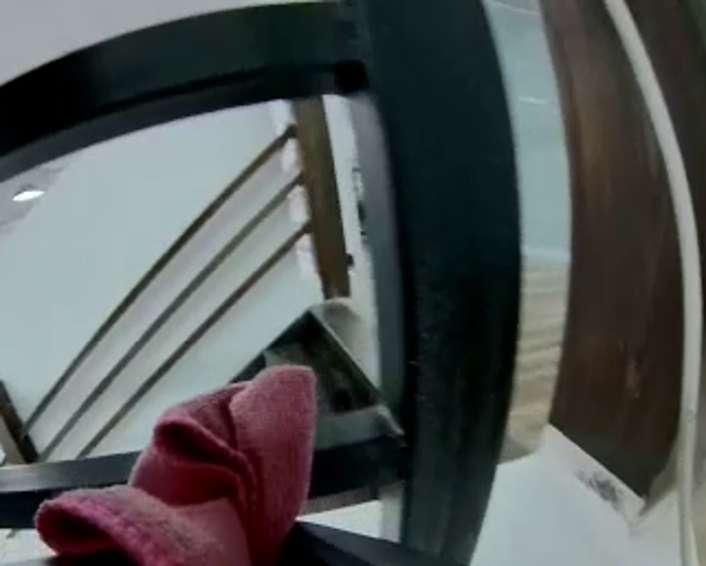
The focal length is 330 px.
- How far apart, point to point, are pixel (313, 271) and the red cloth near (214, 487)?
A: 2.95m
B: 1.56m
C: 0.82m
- B
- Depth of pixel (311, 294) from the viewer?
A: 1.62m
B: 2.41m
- A
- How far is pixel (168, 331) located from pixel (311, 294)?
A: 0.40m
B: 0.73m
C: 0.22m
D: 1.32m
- B
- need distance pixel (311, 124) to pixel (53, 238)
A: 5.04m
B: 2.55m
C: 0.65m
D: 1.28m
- D
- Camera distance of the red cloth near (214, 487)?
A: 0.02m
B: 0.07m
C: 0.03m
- B
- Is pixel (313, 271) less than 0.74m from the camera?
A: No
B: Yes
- A
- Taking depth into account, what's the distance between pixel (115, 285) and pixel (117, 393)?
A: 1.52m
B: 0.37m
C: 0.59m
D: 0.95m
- C
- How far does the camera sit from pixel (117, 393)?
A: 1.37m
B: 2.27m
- A
